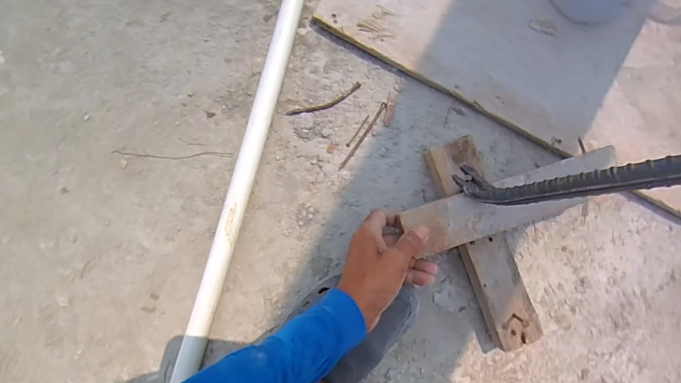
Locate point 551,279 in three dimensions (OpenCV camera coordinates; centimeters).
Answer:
(28.5, 11.9, 52.5)

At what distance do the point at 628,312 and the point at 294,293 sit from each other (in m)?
0.454

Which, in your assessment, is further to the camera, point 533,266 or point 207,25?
point 533,266

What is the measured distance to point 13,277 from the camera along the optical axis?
0.423 m

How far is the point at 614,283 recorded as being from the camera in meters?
0.536

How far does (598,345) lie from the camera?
1.727ft

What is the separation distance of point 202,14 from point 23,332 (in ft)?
1.348

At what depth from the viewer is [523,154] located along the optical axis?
526 millimetres

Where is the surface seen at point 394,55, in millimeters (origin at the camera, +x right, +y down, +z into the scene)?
(67, -170, 487)

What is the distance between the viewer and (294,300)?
47.4cm

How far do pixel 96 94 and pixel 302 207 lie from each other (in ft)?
0.886

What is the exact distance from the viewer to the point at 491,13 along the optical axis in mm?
504

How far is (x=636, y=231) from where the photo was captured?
547mm

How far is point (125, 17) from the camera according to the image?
45.7 centimetres

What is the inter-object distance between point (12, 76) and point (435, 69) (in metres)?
0.493

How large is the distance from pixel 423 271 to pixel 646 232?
0.356 metres

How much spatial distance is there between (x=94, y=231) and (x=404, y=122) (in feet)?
1.281

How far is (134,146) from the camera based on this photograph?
451 mm

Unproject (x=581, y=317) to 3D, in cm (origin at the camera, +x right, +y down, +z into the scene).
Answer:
(32.6, 17.0, 52.5)

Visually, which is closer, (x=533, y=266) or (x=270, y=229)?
(x=270, y=229)

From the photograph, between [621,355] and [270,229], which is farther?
[621,355]
